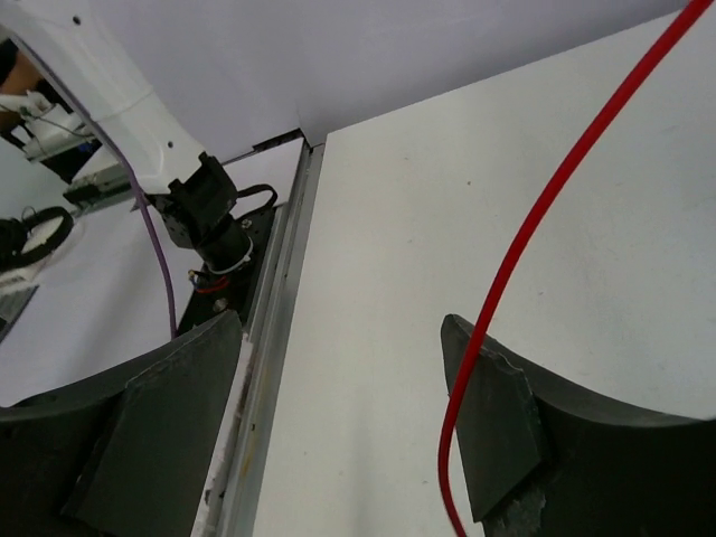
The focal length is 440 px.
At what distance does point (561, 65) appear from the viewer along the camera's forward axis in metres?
0.61

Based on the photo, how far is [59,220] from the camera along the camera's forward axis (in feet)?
2.77

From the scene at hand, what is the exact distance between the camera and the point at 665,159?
42.1cm

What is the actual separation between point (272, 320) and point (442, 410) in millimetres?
224

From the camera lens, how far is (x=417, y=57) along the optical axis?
0.68m

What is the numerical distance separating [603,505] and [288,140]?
0.80 meters

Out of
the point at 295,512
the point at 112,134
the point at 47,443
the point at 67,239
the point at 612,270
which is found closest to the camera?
the point at 47,443

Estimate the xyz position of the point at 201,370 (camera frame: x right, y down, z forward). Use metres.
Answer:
(-0.041, 0.025, 0.114)

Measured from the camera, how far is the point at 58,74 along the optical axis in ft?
1.22

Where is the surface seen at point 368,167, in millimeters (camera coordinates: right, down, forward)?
(14, -153, 623)

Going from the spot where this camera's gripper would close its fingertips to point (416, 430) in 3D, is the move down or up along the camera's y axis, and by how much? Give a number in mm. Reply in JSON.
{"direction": "down", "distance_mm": 101}

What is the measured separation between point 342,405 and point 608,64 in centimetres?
55.2

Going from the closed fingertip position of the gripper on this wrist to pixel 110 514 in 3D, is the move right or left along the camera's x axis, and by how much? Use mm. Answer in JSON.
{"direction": "left", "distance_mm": 36}

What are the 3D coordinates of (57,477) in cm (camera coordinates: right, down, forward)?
(-4.2, 2.8, 6.1)

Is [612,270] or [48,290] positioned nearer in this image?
[612,270]

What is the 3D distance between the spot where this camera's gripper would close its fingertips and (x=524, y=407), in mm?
80

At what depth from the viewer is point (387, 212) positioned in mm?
533

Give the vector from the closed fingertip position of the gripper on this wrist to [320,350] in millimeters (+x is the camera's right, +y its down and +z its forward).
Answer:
(-30, 56, 273)

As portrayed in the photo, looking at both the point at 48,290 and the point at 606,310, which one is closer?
the point at 606,310

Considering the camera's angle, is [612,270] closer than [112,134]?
Yes

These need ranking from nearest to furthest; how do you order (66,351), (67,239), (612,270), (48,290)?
(612,270)
(66,351)
(48,290)
(67,239)

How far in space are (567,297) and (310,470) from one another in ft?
0.82

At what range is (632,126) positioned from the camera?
0.47 meters

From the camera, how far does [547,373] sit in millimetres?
94

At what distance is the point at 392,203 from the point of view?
54.2 cm

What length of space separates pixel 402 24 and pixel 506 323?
50.4 centimetres

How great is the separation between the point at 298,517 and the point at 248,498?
50 millimetres
